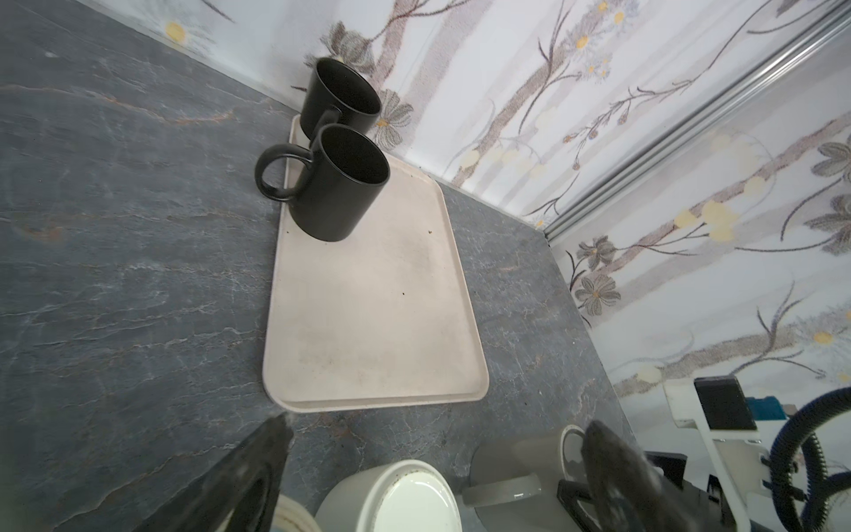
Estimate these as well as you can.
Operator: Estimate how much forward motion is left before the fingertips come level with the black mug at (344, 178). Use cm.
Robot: 23.0 centimetres
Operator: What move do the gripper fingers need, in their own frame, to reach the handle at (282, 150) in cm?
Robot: left by 14.0 centimetres, then up by 5.1 centimetres, then forward by 23.3 centimetres
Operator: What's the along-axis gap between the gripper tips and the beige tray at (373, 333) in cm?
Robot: 20.2 centimetres
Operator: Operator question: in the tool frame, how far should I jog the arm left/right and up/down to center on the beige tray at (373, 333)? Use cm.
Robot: left by 6.5 centimetres, then down by 12.6 centimetres
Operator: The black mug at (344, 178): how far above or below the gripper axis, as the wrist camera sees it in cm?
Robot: up by 2.8 centimetres
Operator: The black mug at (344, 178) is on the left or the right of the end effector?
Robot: left
